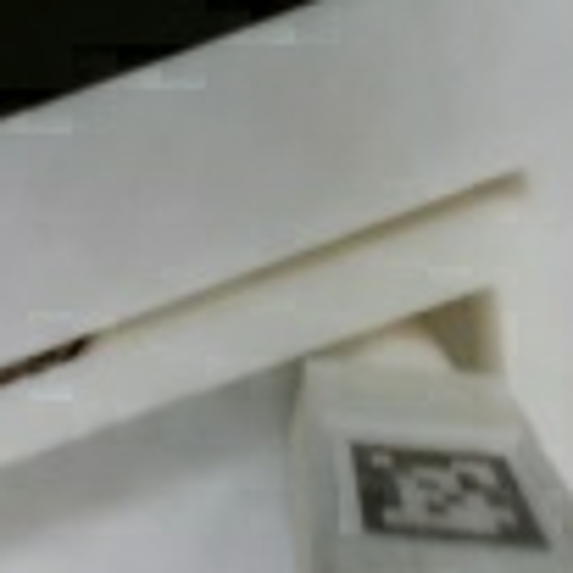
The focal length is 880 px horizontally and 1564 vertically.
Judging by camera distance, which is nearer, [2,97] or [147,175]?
[147,175]

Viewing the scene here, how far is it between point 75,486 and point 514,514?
8.8 centimetres

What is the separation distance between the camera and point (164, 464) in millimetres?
159

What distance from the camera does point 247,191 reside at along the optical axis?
0.131 metres

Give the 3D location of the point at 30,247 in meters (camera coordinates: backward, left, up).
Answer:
(-0.131, 0.038, 0.003)

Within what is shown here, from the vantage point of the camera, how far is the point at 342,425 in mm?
117

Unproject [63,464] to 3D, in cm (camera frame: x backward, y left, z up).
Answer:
(-15.9, 4.0, -1.8)

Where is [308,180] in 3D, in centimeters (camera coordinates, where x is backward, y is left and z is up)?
(-13.1, -0.3, 0.9)

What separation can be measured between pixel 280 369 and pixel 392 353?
0.027m

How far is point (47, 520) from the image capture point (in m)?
0.160

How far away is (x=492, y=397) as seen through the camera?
0.423ft

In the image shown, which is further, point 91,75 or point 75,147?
point 91,75

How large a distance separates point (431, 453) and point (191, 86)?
0.047m

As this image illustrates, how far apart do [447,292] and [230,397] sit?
0.145 feet

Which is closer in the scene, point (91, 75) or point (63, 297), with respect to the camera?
point (63, 297)

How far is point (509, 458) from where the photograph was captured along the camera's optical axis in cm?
11.1

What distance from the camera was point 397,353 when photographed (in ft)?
0.453

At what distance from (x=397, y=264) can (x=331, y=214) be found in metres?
0.011

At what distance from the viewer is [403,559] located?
88 millimetres

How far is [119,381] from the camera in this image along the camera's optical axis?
13.2 centimetres
